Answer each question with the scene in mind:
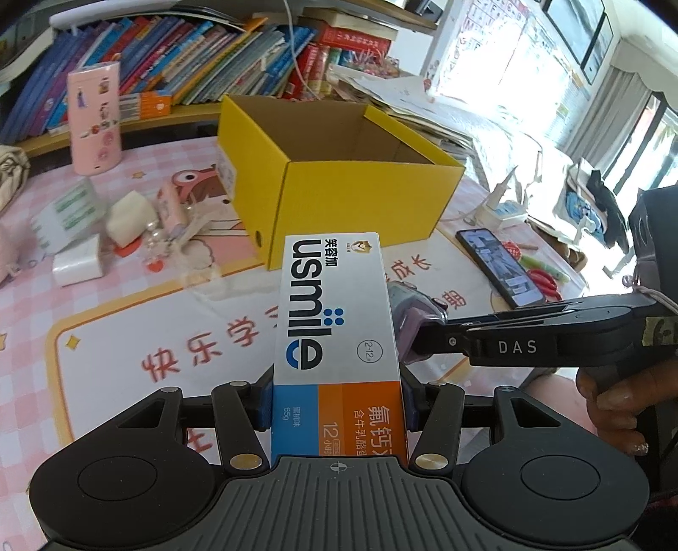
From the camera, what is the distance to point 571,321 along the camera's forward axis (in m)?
0.112

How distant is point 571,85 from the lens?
63.44 inches

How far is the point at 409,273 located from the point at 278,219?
6.85 inches

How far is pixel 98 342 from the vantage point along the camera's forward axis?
202mm

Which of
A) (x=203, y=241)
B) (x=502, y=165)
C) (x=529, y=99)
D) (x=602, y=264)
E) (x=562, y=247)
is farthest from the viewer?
(x=602, y=264)

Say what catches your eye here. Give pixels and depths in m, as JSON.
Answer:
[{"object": "pink cylinder case", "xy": [95, 118], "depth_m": 0.284}, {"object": "open yellow cardboard box", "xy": [351, 203], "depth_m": 0.294}]

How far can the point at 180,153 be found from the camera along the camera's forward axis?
0.427 metres

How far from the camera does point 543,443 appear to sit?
58mm

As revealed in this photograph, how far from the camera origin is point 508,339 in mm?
131

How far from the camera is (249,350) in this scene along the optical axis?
244 millimetres

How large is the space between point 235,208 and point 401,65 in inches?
26.30

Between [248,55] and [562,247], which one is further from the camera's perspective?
[562,247]

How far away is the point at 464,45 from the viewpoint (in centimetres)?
95.6

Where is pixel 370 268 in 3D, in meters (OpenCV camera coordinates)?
(0.014, -0.012, 0.153)

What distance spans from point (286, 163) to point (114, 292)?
193 millimetres

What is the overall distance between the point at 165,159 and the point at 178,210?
0.199 metres

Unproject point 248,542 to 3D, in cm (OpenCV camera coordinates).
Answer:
(-1.5, 4.0, 3.8)

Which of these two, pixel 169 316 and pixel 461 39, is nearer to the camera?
pixel 169 316
